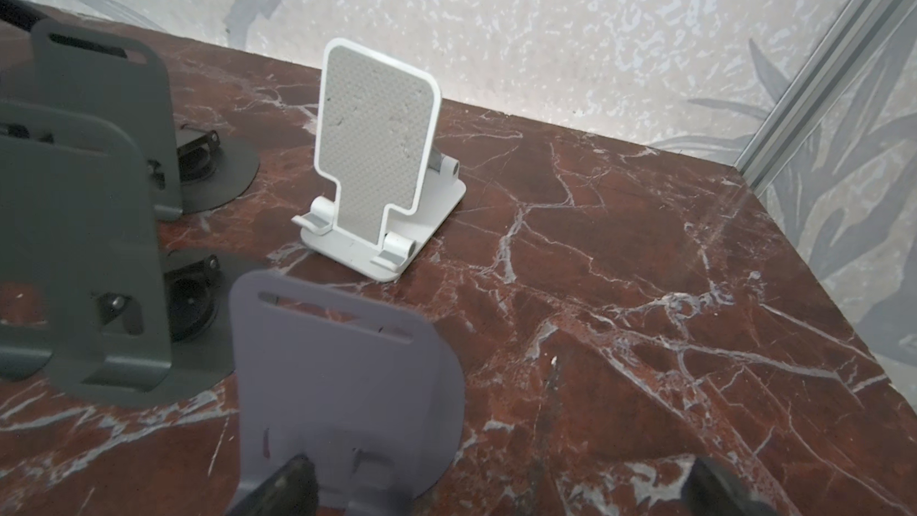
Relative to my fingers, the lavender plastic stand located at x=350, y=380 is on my left.
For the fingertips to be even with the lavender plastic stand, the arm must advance 0.023 m.
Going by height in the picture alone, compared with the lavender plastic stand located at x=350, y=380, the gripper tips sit lower.
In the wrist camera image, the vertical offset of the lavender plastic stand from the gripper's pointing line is 0.008 m up.
